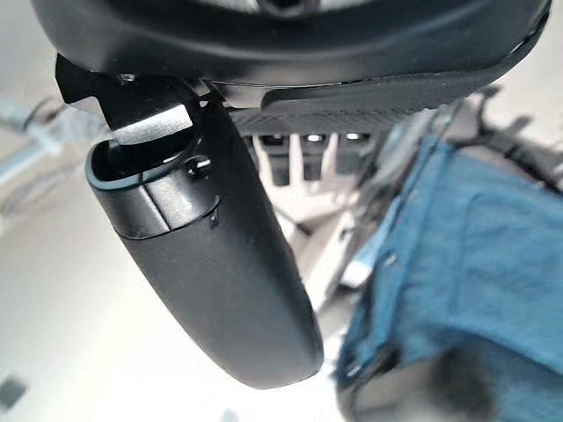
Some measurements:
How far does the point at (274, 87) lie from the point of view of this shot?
Roughly 6.1 cm from the viewpoint.

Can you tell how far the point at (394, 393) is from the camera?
Depth: 23.3 cm.

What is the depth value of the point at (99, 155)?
It's 6.3 cm away.

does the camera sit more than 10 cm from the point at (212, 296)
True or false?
False.

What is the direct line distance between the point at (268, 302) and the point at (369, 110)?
I'd say 6.1 cm.

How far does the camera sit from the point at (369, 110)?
The point at (369, 110) sits about 6.9 cm away.

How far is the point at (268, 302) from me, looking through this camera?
It's 8.1 cm away.

